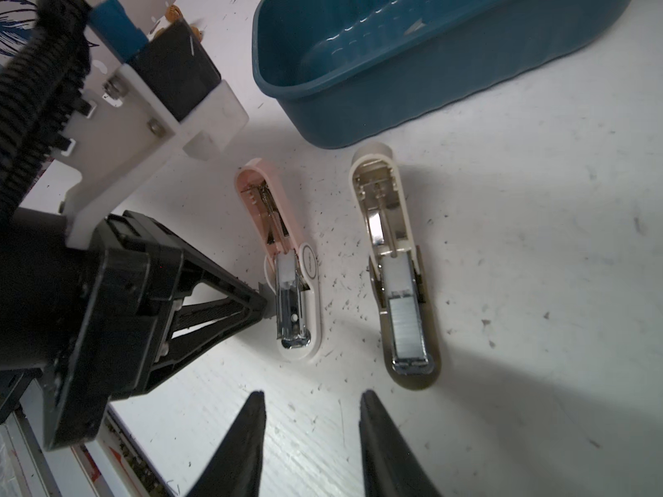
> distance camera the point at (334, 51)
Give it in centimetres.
Roughly 27.2cm from the viewpoint.
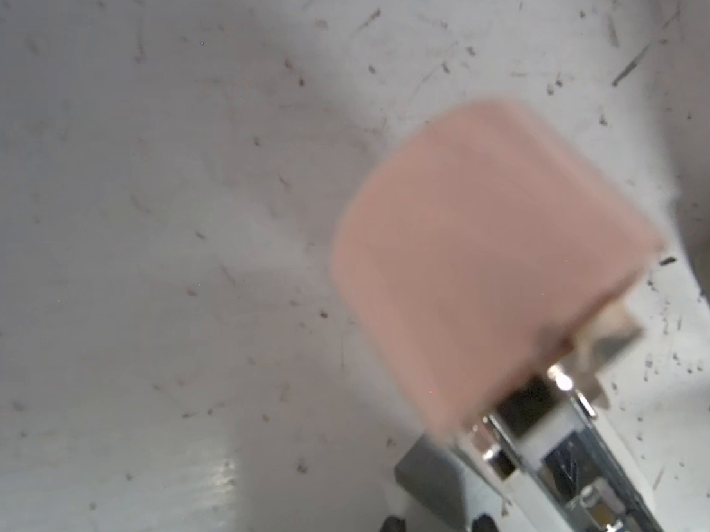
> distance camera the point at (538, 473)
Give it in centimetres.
Roughly 7.7cm from the viewpoint.
